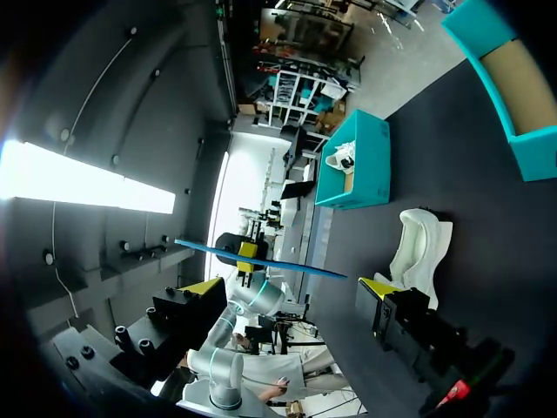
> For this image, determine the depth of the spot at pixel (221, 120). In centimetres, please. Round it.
456
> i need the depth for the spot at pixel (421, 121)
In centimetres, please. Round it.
37
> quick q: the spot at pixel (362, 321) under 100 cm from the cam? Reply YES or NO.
YES
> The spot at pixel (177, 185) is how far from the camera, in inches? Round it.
147
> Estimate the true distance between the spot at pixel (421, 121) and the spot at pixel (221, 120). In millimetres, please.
5439
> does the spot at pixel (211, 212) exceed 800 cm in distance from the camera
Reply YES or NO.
NO
